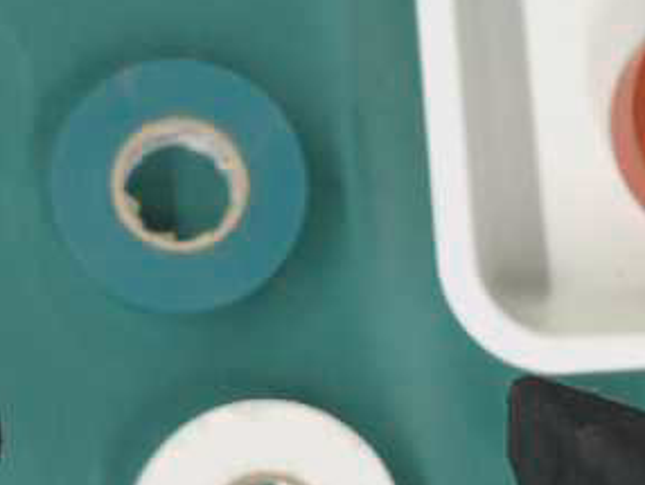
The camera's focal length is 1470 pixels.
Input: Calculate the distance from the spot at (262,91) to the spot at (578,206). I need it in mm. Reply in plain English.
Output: Looks like 97 mm.
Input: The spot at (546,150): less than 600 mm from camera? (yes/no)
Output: yes
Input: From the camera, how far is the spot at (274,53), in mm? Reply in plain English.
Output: 425 mm, roughly.
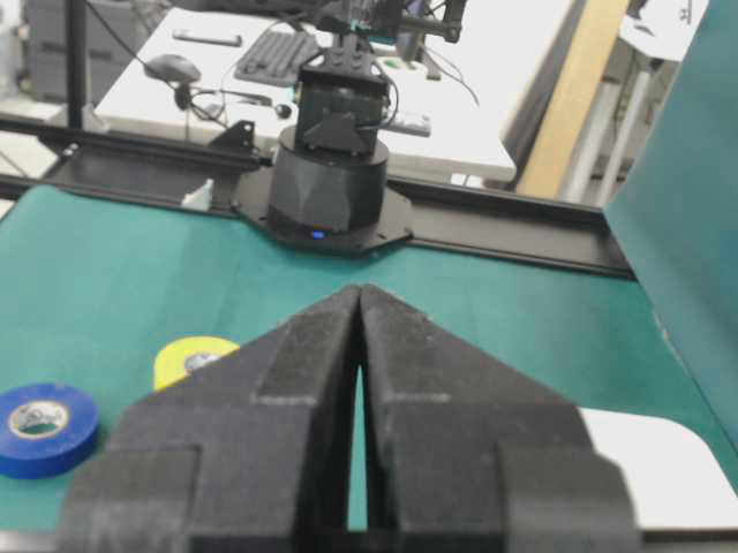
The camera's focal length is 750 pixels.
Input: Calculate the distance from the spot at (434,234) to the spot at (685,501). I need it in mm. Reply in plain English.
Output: Looks like 382 mm.
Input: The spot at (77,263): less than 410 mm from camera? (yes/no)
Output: no
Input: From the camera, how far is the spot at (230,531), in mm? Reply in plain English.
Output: 77 mm, roughly.
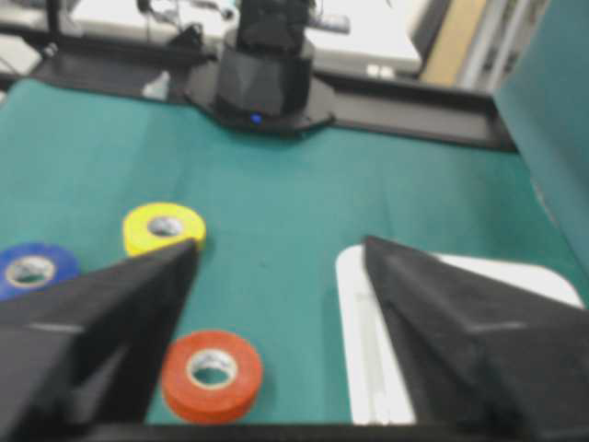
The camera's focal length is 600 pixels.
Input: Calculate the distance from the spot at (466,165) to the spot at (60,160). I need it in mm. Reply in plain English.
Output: Looks like 476 mm.
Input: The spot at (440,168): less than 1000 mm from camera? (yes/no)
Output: yes
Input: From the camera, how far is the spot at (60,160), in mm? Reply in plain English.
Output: 609 mm, roughly.
